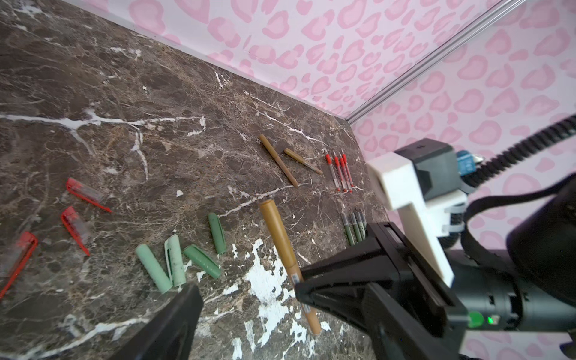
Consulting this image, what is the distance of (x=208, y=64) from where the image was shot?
446mm

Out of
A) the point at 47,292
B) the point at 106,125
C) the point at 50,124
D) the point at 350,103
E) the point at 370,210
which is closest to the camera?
the point at 47,292

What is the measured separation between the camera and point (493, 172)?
13.3cm

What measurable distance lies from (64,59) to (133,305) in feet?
1.014

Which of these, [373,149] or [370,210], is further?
[373,149]

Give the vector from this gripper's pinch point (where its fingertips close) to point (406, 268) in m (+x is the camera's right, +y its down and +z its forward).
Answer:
(0.093, 0.010, 0.054)

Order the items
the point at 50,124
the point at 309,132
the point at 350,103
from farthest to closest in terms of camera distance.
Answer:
the point at 350,103
the point at 309,132
the point at 50,124

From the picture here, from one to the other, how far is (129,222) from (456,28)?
97.1cm

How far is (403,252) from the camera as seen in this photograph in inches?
6.55

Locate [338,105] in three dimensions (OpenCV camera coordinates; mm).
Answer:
(235, -281, 814)

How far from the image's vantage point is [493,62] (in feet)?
2.009

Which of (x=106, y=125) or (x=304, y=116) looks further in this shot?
(x=304, y=116)

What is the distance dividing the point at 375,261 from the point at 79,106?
1.240ft

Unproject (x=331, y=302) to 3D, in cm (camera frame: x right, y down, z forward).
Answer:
(4.3, 9.5, 16.8)

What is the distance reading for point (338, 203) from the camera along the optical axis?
1.874 ft

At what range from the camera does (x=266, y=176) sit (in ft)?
1.397

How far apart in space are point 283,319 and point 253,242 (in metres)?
0.125

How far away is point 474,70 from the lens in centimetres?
64.3

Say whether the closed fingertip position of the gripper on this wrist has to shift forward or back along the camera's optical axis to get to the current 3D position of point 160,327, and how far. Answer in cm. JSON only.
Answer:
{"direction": "back", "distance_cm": 2.7}

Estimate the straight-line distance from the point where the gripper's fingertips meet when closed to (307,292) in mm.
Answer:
90

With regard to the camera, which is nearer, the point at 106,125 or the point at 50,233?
the point at 50,233

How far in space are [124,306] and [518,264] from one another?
0.351 metres

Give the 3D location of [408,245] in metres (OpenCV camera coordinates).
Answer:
(0.109, 0.052, 0.171)

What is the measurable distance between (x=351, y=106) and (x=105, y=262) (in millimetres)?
884

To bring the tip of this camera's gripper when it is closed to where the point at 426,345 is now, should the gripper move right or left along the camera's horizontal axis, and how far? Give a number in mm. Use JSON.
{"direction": "right", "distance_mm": 44}

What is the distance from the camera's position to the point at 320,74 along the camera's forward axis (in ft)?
2.101

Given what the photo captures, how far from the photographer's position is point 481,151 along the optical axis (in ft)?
2.091
